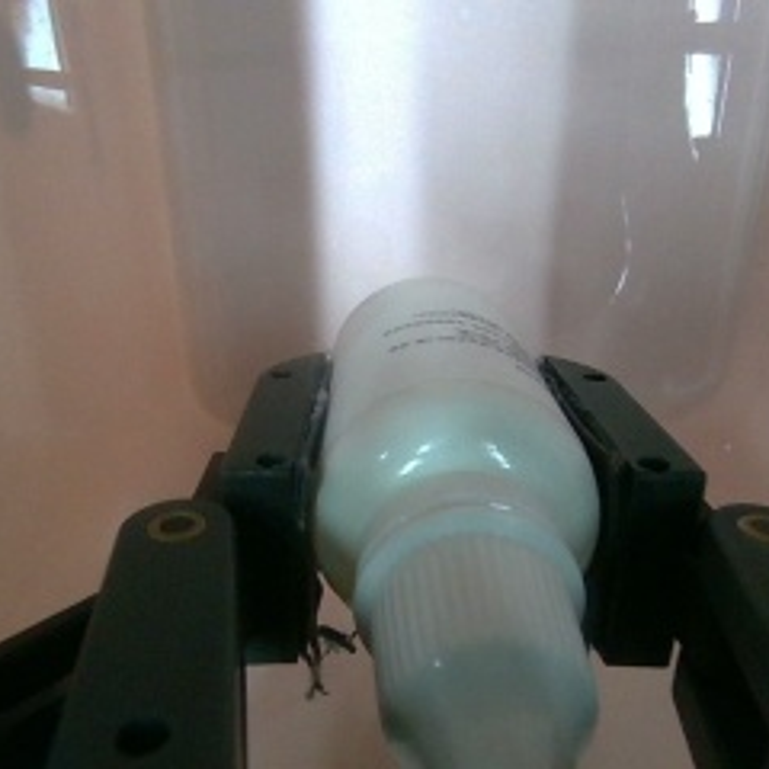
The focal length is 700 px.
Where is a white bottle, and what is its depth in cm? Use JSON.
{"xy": [459, 491], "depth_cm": 7.0}
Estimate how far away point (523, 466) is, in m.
0.075
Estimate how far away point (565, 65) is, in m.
0.156
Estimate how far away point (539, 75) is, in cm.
15.7
